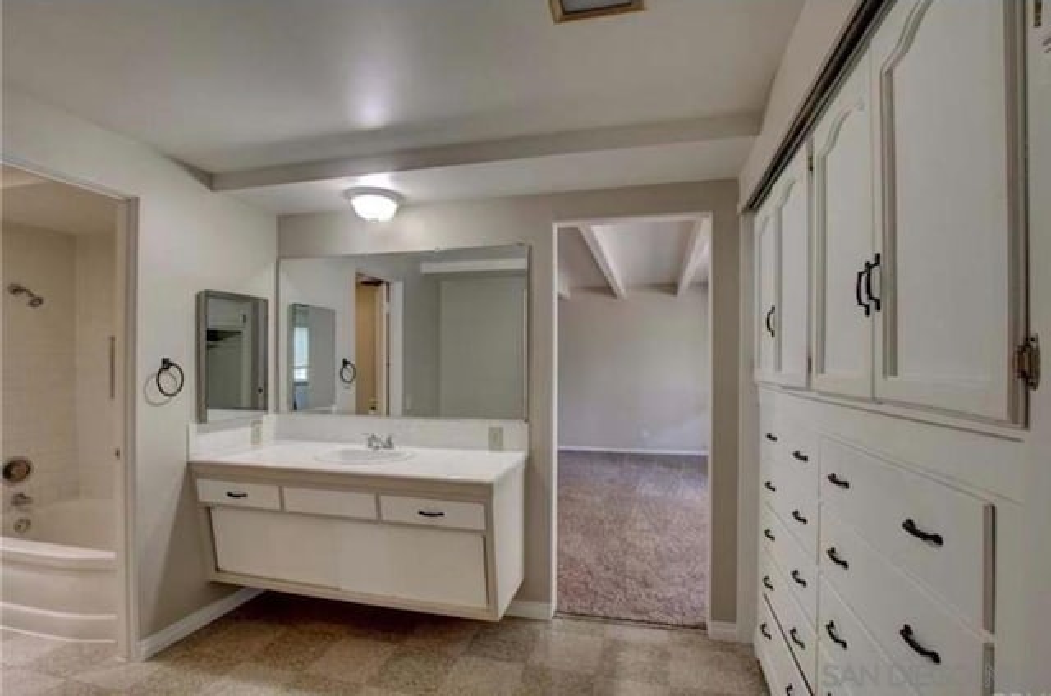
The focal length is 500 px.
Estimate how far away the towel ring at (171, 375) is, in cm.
241.4
